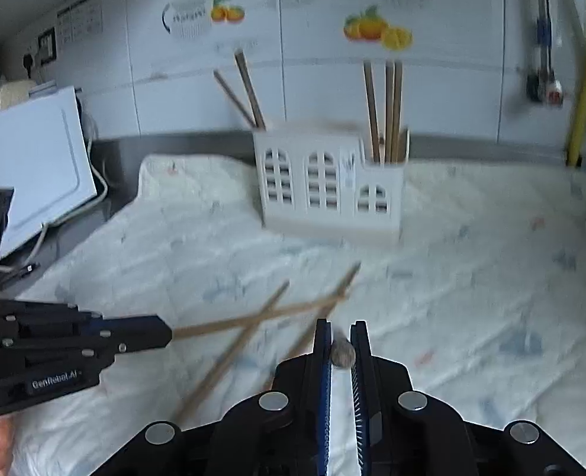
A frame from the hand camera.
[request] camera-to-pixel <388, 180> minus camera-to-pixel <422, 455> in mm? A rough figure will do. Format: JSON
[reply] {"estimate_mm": 348}
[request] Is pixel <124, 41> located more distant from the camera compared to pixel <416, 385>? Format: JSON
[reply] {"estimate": true}
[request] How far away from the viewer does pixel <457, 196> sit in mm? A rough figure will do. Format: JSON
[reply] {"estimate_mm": 484}
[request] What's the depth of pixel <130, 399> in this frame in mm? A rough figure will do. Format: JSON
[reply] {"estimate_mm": 270}
